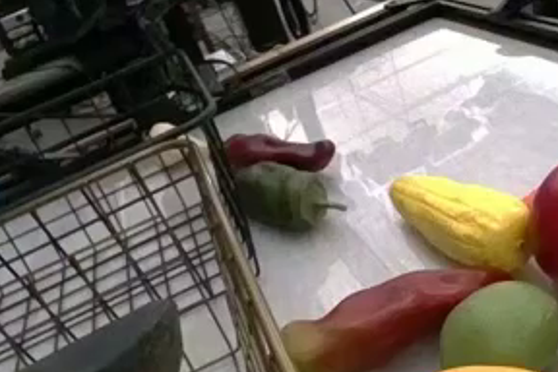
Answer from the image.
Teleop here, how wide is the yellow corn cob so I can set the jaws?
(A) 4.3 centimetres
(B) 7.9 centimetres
(A) 4.3 centimetres
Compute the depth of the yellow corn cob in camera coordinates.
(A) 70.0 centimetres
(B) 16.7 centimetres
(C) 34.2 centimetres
(C) 34.2 centimetres
